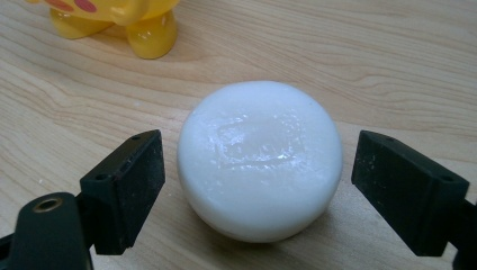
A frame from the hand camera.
narrower than 0.99 inches, the round white soap-like puck?
(A) Yes
(B) No

B

Range to the round white soap-like puck?
(A) 3.5 inches
(B) 7.5 inches
(C) 16.2 inches
(D) 1.6 inches

A

Distance between the little yellow chick-faced bowl located at (x=146, y=29) and the round white soap-like puck located at (x=260, y=158) please
(A) 4.5 inches
(B) 8.2 inches

A

Tell me how far into the scene the little yellow chick-faced bowl sits, measured from the camera.
(A) 10.2 inches
(B) 5.9 inches
(C) 17.8 inches
(D) 31.0 inches

B

